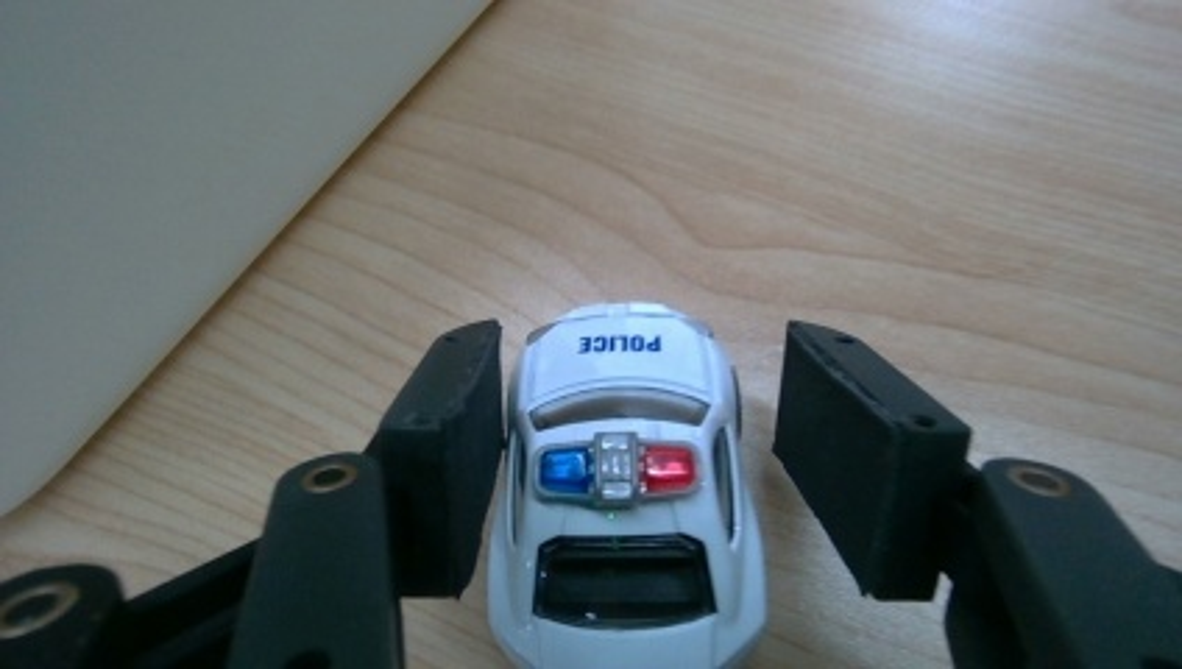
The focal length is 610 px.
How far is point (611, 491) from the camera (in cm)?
7.8
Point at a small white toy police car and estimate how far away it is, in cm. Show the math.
Location: (625, 550)
Edges: (505, 486), (742, 486)
Size in pixels = 742 - 505 = 237 px
True size ≈ 3.3 cm
Distance = focal length · true size / size in pixels = 610 · 3.3 / 237 = 8.5 cm
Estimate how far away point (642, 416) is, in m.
0.085
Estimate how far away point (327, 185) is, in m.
0.152
